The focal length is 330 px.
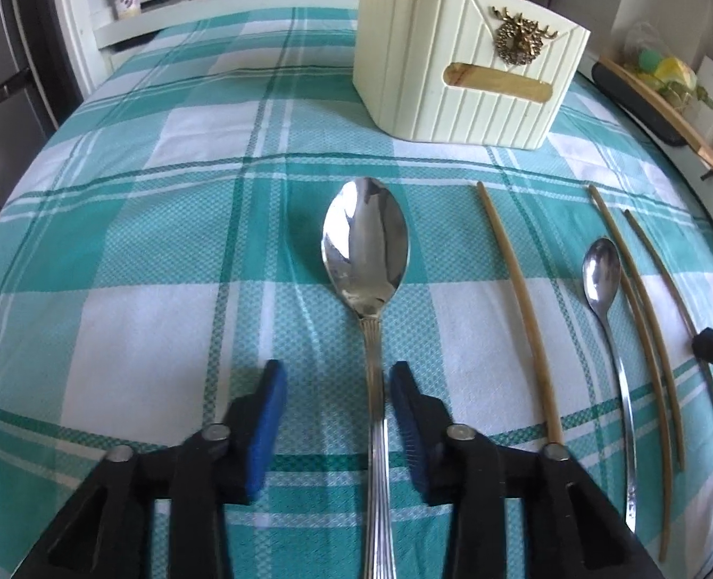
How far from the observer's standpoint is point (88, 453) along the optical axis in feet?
0.306

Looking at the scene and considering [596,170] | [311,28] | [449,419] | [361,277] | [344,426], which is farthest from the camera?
[311,28]

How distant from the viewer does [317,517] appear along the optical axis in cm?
9.8

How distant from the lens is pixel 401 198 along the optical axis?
0.187 metres

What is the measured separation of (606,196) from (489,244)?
0.172 m

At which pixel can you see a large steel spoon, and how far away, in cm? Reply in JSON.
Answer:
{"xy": [367, 249], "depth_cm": 14.6}

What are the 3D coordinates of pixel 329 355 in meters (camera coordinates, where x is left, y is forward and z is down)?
(0.011, 0.133, 0.027)

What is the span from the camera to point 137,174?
182mm

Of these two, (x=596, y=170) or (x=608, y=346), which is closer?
(x=608, y=346)

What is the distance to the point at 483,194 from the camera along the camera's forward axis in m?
0.191

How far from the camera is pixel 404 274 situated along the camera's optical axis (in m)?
0.148

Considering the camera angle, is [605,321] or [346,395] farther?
[605,321]

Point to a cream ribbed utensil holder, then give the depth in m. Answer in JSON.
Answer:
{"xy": [465, 57], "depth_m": 0.162}

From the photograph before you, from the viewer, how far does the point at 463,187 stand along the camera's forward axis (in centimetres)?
19.7

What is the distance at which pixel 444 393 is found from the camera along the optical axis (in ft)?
0.423

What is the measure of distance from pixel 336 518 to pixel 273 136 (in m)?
0.226

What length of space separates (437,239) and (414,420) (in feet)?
0.365

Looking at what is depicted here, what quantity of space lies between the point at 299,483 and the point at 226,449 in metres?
0.047

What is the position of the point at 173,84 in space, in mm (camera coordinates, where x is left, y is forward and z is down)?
(192, 260, -220)
